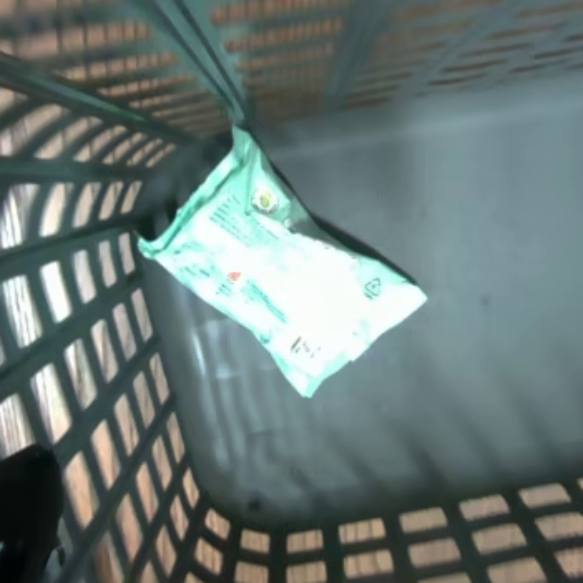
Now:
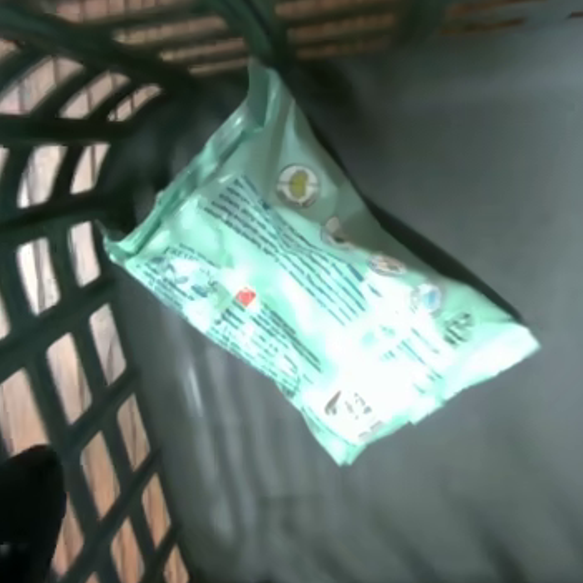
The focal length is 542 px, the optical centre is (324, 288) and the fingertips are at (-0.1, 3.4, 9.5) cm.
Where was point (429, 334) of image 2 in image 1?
[355, 293]
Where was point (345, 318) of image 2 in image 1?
[300, 285]
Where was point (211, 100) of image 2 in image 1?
[205, 153]
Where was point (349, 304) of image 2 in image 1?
[303, 276]
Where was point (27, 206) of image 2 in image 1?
[80, 225]
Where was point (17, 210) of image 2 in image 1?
[73, 228]
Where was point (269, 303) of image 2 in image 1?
[250, 278]
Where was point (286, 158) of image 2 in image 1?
[257, 184]
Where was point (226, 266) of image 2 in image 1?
[222, 255]
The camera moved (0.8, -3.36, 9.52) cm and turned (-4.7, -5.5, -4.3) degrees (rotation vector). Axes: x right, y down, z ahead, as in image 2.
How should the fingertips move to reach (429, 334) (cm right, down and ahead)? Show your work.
In image 1: (355, 293)
Lens distortion: small
With the camera's turn undone = (355, 293) rotated by (4.7, 5.5, 4.3) degrees = (409, 253)
Shift in y = 253 - 334 = -81 px
Pixels from centre = 253 - 288 = -35 px
Depth = (focal length * move down - pixels from centre * move ahead) / shift = (542 * (-3.36) - (-35) * 9.52) / (-81) = (-1821.12 - (-333.2)) / (-81) = -1487.92 / (-81) = 18.4 cm
Right of the camera = (x - centre x) * depth / focal length = (429 - 324) * 18.4 / 542 = 3.6 cm
Down from the camera = (y - centre y) * depth / focal length = (334 - 288) * 18.4 / 542 = 1.6 cm
From the fingertips = (right, down, depth) - fingertips = (3.6, 1.6, 18.4) - (-0.1, 3.4, 9.5) = (3.7, -1.8, 8.9) cm
If I closed now, would that point be between the fingertips? no
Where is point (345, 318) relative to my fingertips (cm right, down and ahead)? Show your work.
In image 1: (300, 285)
Lens distortion: small
With the camera's turn undone = (300, 285) rotated by (4.7, 5.5, 4.3) degrees = (354, 241)
Shift in y = 241 - 318 = -77 px
Pixels from centre = 241 - 288 = -47 px
Depth = (focal length * move down - pixels from centre * move ahead) / shift = (542 * (-3.36) - (-47) * 9.52) / (-77) = (-1821.12 - (-447.44)) / (-77) = -1373.68 / (-77) = 17.8 cm
Right of the camera = (x - centre x) * depth / focal length = (345 - 324) * 17.8 / 542 = 0.7 cm
Down from the camera = (y - centre y) * depth / focal length = (318 - 288) * 17.8 / 542 = 1.0 cm
From the fingertips = (right, down, depth) - fingertips = (0.7, 1.0, 17.8) - (-0.1, 3.4, 9.5) = (0.8, -2.4, 8.3) cm
If I closed now, would that point be between the fingertips? no
